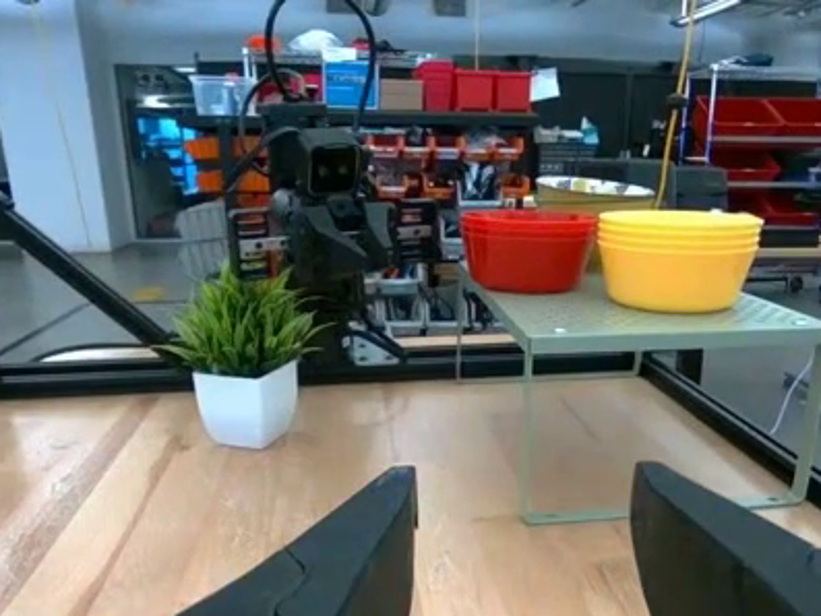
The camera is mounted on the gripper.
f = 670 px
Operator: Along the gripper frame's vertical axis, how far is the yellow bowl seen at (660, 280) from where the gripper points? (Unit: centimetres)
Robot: 5.1 centimetres down
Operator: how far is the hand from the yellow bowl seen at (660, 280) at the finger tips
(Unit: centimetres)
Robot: 40.2 centimetres
